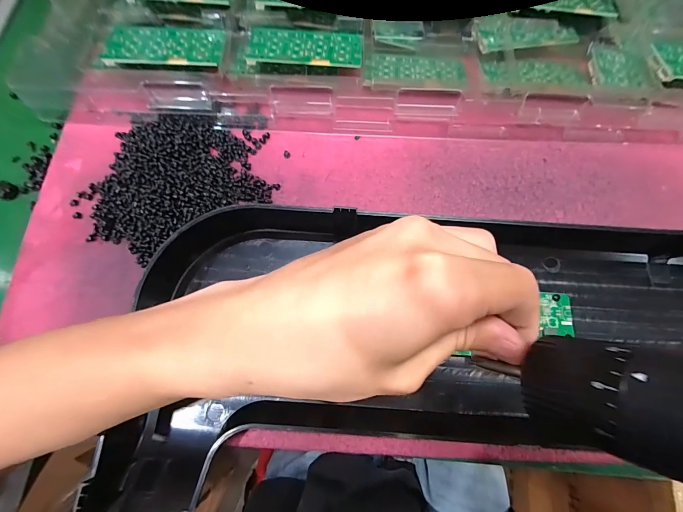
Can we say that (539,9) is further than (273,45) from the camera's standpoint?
Yes

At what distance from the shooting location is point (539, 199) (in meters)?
0.276

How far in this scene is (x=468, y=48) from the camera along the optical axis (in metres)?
0.306

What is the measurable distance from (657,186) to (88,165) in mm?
473

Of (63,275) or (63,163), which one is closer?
(63,275)

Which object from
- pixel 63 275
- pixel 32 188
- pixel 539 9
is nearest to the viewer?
pixel 63 275

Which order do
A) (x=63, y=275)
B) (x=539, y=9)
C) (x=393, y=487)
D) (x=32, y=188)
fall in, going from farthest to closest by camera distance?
(x=393, y=487) → (x=539, y=9) → (x=32, y=188) → (x=63, y=275)

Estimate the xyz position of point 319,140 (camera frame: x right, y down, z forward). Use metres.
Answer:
(-0.019, -0.100, 0.288)

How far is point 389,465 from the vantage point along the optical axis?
1.285ft

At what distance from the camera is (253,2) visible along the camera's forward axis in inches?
11.61

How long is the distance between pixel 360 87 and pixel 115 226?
0.733ft

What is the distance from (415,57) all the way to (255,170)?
0.603 feet

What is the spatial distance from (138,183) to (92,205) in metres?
0.046

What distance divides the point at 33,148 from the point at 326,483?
1.365 feet

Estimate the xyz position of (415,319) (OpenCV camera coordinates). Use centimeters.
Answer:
(2.3, 2.0, 10.4)

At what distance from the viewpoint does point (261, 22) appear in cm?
29.3

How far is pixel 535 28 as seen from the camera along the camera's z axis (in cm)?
30.6

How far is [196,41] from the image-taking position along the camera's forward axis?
28.4cm

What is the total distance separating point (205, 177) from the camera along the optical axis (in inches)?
10.54

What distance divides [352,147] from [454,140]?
0.089 meters

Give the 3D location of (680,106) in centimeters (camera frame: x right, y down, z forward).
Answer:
(28.2, -12.4, 27.8)

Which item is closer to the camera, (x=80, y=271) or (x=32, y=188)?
(x=80, y=271)

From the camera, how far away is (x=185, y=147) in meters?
0.272
